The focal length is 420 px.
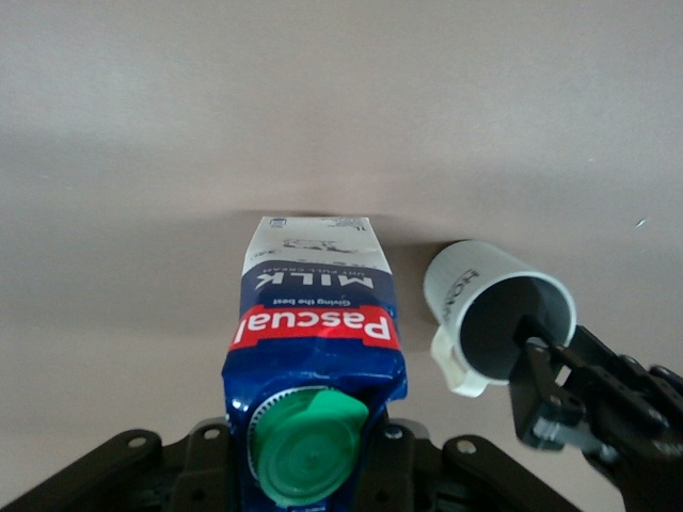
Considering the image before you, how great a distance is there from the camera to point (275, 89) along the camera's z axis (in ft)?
1.016

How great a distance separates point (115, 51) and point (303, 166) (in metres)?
0.157

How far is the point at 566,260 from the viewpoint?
0.364 meters

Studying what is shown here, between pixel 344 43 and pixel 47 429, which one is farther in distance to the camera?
pixel 47 429

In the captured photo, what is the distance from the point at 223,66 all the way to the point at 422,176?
0.566ft

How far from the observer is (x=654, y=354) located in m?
0.398

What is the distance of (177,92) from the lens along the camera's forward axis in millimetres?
306

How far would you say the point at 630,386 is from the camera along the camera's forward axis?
22.5 cm

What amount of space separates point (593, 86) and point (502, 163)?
0.297ft

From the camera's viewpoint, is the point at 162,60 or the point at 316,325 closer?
the point at 316,325

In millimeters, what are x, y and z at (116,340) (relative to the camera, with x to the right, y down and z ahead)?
(-200, 70, 360)

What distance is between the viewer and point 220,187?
12.90 inches

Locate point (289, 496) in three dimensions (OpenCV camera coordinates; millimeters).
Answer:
(-15, 65, 113)

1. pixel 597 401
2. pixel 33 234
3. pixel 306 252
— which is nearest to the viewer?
pixel 306 252

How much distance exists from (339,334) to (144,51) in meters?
0.283

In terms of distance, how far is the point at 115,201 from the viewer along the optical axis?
326 mm

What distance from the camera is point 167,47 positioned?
29.7 centimetres
